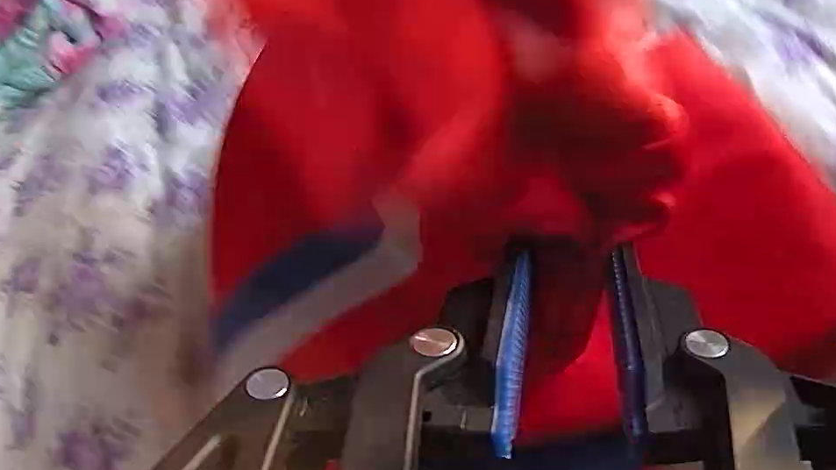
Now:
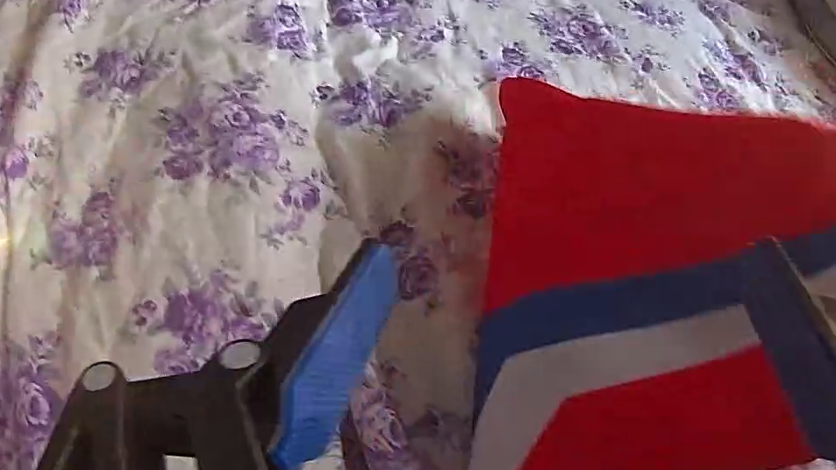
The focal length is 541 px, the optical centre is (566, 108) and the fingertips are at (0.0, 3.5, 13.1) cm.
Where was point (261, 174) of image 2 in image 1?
[96, 312]
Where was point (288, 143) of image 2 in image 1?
[118, 273]
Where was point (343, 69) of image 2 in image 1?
[165, 177]
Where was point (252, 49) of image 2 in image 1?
[89, 205]
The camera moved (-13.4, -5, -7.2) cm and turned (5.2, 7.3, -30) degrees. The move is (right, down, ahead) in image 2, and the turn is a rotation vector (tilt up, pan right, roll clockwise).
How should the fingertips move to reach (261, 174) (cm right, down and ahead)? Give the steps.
Same point in image 1: (96, 312)
Lens distortion: too large to triangulate
Depth by eye ≈ 21.0 cm
Right of the camera ≈ -13.5 cm
Down from the camera ≈ 2.9 cm
Offset = (right, down, depth) - fingertips = (-13.5, 2.9, 21.0) - (0.0, 3.5, 13.1) = (-13.5, -0.6, 7.9) cm
Between the fingers? no
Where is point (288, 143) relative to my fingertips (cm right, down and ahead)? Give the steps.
Same point in image 1: (118, 273)
Lens distortion: too large to triangulate
Depth by eye ≈ 23.3 cm
Right of the camera ≈ -13.3 cm
Down from the camera ≈ 1.6 cm
Offset = (right, down, depth) - fingertips = (-13.3, 1.6, 23.3) - (0.0, 3.5, 13.1) = (-13.3, -1.9, 10.2) cm
Between the fingers? no
